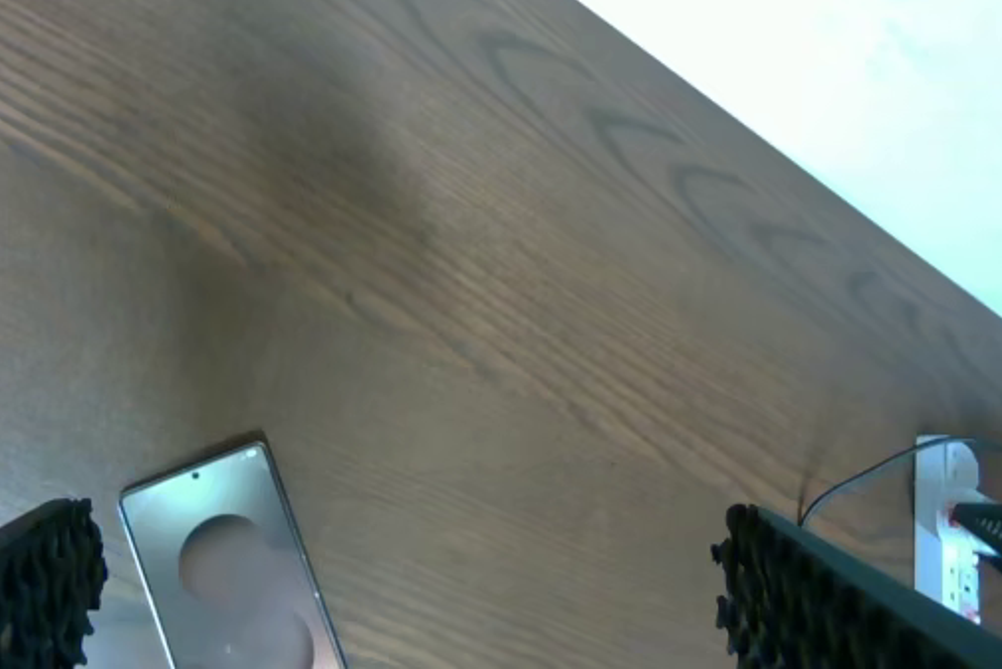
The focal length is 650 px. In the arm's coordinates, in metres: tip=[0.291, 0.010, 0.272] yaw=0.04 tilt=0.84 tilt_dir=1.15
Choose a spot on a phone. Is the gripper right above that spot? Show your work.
Phone: pixel (207, 517)
Spot straight below the gripper: (184, 504)
Gap right in the picture: about 0.012 m
Gap up in the picture: about -0.005 m
Picture right, in the arm's axes = (cos(yaw), sin(yaw)) = (cos(0.04), sin(0.04)) = (0.999, 0.040)
Picture up, in the arm's axes = (-sin(yaw), cos(yaw)) = (-0.040, 0.999)
Move = gap right * picture right + gap up * picture up = 0.012 * (0.999, 0.040) + (-0.005) * (-0.040, 0.999) = (0.012, -0.005) m
Goal = tip + move = (0.291, 0.010) + (0.012, -0.005) = (0.303, 0.005) m
Distance to move = sqrt(0.012^2 + (-0.005)^2) = 0.013 m
Lined up (within 0.02 m)? 0.013 < 0.02, so yes
